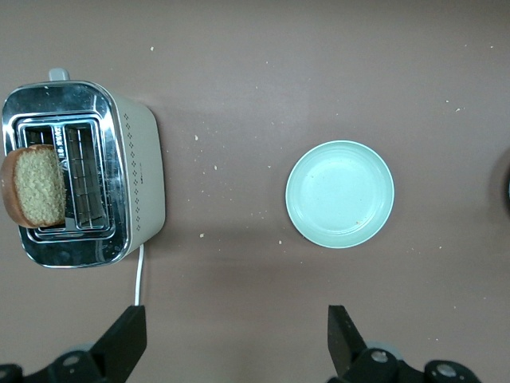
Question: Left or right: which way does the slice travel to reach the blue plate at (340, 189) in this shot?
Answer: Right

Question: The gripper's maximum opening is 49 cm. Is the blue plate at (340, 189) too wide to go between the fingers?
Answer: No

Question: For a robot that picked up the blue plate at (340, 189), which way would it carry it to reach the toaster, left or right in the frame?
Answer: Left

